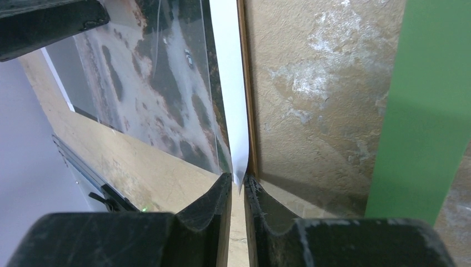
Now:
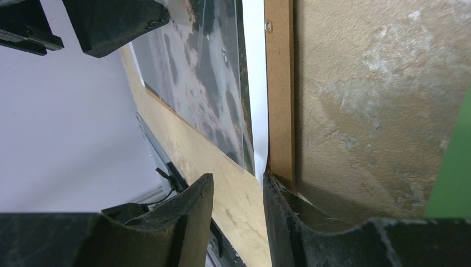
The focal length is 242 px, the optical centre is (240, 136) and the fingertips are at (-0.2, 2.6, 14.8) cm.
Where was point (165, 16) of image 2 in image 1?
[104, 15]
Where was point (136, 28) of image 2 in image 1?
[67, 29]
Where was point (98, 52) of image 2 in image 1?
[7, 56]
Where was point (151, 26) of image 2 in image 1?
[87, 27]
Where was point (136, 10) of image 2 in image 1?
[64, 8]
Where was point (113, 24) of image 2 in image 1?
[30, 23]
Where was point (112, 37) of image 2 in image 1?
[32, 40]
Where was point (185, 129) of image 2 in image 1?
[125, 142]
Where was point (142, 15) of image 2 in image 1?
[73, 13]
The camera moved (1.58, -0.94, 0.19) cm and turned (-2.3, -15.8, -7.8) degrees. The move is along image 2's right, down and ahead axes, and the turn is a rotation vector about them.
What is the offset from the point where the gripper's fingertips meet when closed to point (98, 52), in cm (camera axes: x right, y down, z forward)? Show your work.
Same point in image 1: (7, 56)
Lens distortion: small
Without the rotation = (7, 56) rotated by (2.3, 15.8, 7.8) degrees = (119, 39)
Disparity in x = 119 - 98 = 21 px
Pixels from centre = 119 - 240 = -121 px
Depth = (focal length × move right - pixels from centre × move ahead) / disparity = (242 × 1.58 - (-121) × 0.19) / 21 = (382.36 - (-22.99)) / 21 = 405.35 / 21 = 19.3 cm
Right of the camera = (x - centre x) × depth / focal length = (98 - 240) × 19.3 / 242 = -11.3 cm
Down from the camera = (y - centre y) × depth / focal length = (52 - 136) × 19.3 / 242 = -6.7 cm
From the fingertips = (right, down, depth) - fingertips = (-11.3, -6.7, 19.3) - (-0.2, 2.6, 14.8) = (-11.1, -9.3, 4.5) cm
Is that point where the fingertips would close? no
